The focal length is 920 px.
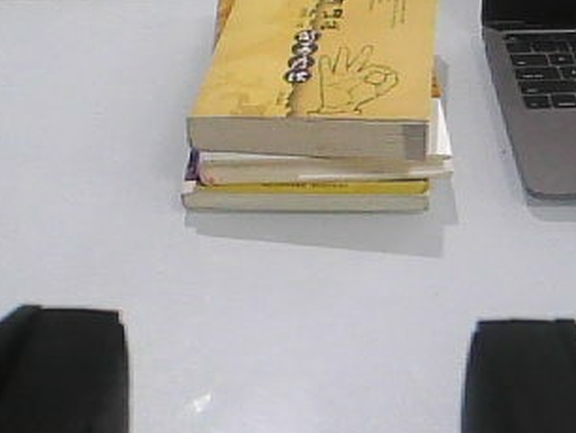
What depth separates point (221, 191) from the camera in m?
0.572

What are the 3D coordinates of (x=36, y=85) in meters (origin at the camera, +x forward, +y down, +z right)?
(0.697, -0.099, -0.190)

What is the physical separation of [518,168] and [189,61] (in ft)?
0.895

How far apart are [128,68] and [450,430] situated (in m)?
0.393

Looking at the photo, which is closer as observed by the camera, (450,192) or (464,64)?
(450,192)

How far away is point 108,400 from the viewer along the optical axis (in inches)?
3.93

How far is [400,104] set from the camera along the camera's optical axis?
1.777ft

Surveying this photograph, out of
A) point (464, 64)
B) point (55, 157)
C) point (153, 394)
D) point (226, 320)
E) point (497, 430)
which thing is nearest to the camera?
point (497, 430)

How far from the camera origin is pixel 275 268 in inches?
21.25

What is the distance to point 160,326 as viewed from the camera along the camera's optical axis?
0.510 meters

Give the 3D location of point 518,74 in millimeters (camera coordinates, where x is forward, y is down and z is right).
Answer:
(668, -104, 169)

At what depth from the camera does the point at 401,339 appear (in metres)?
0.496

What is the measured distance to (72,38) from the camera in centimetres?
74.8

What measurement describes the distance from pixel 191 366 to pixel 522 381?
40.6cm

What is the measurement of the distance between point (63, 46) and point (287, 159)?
272mm

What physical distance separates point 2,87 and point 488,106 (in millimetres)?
361

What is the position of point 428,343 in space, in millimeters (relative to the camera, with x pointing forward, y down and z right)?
(492, 67, 74)

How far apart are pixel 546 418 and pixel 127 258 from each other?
1.569 feet

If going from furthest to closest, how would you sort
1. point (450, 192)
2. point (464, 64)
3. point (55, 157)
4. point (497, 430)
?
1. point (464, 64)
2. point (55, 157)
3. point (450, 192)
4. point (497, 430)

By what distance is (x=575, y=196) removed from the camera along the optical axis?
0.570 metres

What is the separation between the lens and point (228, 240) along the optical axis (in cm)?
56.1

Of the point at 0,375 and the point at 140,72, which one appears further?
the point at 140,72

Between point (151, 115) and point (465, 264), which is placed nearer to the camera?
point (465, 264)
